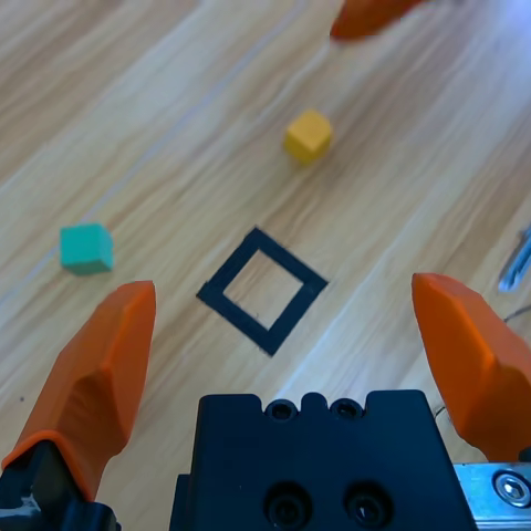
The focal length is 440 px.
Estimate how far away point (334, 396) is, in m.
0.436
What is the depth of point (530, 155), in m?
0.521
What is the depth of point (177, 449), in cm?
41.9
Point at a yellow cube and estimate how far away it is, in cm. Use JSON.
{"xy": [309, 135], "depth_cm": 47.7}
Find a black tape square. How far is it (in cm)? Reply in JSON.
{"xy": [270, 337], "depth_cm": 45.2}
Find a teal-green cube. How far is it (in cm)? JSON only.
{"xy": [85, 243], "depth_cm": 43.5}
